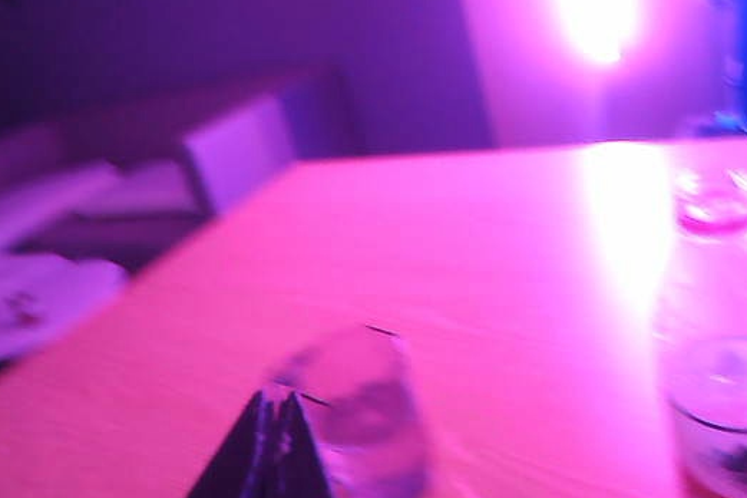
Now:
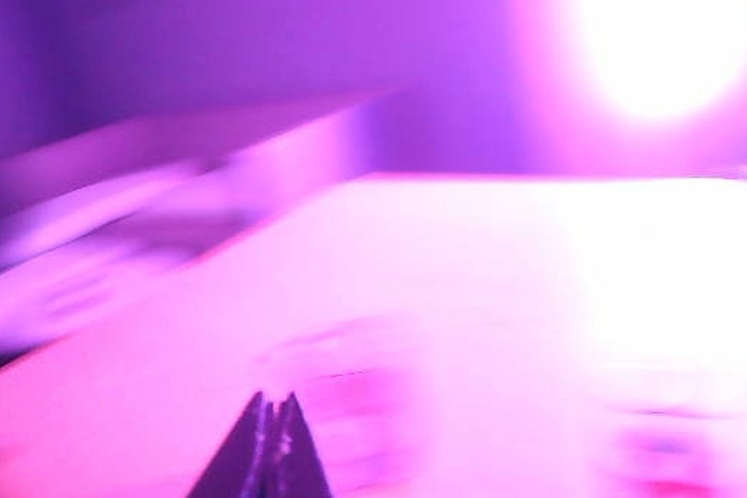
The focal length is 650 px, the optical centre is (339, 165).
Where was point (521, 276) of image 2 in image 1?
[480, 258]
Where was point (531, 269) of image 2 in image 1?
[489, 250]
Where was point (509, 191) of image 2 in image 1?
[454, 168]
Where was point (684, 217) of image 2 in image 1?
[635, 182]
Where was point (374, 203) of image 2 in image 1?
[316, 191]
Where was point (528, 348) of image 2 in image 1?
[499, 337]
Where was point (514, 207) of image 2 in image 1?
[461, 184]
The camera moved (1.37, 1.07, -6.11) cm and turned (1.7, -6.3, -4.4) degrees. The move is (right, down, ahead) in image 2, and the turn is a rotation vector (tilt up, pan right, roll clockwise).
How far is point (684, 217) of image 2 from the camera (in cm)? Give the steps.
Same point in image 1: (635, 182)
Lens distortion: small
Without the rotation = (635, 182) rotated by (-1.7, 6.3, 4.4) degrees = (724, 230)
Parallax in x = 724 - 684 = 40 px
Pixels from centre = 724 - 339 = 385 px
Depth = (focal length * move right - pixels from centre * move ahead) / parallax = (650 * 1.37 - 385 * (-6.11)) / 40 = (890.5 - (-2352.35)) / 40 = 3242.85 / 40 = 81.1 cm
